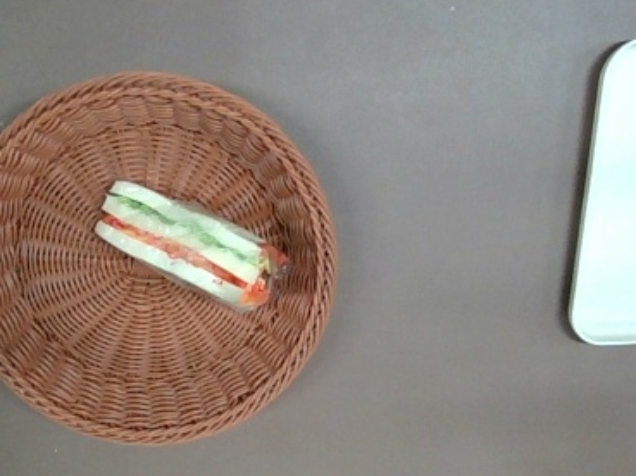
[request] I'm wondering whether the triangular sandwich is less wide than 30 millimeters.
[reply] No
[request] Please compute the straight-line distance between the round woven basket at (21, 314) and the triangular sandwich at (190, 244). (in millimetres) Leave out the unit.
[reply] 172
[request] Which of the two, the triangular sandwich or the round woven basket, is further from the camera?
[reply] round woven basket
